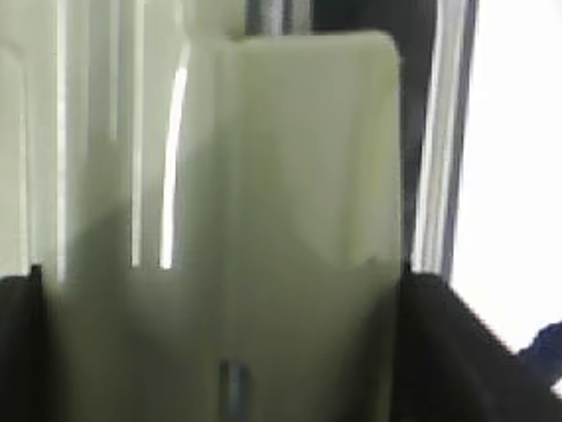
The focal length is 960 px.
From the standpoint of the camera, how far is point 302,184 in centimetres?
9.5

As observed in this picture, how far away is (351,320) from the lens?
103 millimetres

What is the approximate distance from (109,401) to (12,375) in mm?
13

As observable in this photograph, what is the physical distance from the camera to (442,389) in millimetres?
93

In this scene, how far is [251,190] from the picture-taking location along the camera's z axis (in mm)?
92

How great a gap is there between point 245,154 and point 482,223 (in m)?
0.416

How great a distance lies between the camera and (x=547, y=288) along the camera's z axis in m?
0.446

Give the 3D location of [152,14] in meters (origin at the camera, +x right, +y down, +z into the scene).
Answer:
(-0.012, -0.019, 0.090)

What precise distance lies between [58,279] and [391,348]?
1.46 inches

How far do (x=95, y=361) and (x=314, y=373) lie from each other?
2.3 centimetres

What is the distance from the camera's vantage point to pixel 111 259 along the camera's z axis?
0.098 meters

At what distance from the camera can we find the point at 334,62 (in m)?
0.093

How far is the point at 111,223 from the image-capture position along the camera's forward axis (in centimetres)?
9.7

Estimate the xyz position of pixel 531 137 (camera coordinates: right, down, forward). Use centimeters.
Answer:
(11.8, -3.5, 46.3)

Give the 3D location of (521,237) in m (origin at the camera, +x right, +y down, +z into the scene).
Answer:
(0.112, 0.012, 0.465)

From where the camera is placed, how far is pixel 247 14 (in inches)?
3.63

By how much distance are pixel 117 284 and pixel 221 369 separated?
0.045 ft
